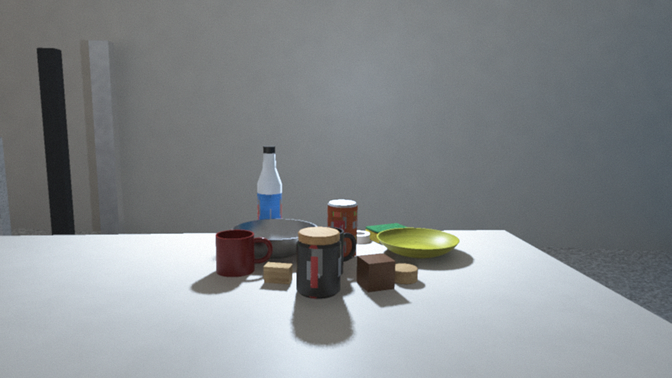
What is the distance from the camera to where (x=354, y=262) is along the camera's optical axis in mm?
1050

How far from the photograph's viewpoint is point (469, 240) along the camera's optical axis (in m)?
1.240

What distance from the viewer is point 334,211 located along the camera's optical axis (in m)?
1.047

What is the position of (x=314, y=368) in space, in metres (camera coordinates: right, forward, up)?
(-0.027, 0.619, -0.228)

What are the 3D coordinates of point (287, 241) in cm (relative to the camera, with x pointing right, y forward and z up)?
(-10.0, 101.2, -11.0)

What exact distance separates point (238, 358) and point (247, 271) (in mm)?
326

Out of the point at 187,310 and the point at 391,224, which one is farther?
the point at 391,224

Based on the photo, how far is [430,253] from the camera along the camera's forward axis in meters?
1.041

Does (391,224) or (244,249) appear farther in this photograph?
(391,224)

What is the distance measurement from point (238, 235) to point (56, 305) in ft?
1.128

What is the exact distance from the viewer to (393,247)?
1.056 m

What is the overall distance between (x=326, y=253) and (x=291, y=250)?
22.3 cm

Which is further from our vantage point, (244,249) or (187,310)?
(244,249)

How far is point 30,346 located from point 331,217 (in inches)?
22.97

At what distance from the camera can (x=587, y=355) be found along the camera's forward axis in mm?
661

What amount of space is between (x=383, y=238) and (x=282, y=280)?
0.328 metres

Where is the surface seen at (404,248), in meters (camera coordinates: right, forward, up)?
(0.146, 1.039, -0.127)

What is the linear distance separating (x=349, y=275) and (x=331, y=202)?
17.7 cm

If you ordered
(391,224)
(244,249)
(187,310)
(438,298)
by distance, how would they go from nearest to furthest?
1. (187,310)
2. (438,298)
3. (244,249)
4. (391,224)

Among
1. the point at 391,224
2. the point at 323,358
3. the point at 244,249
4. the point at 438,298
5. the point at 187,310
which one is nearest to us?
the point at 323,358

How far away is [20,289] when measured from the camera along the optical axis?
869mm

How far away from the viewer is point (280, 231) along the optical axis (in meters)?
1.180

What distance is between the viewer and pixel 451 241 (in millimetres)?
1135
